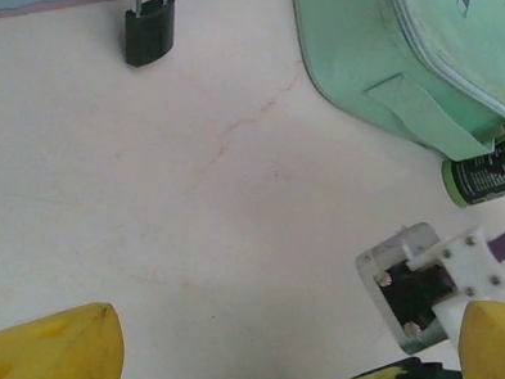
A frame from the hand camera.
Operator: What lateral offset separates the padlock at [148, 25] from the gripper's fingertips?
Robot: It comes to 2.8 inches left.
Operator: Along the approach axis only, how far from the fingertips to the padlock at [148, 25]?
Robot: Something like 7.2 inches.
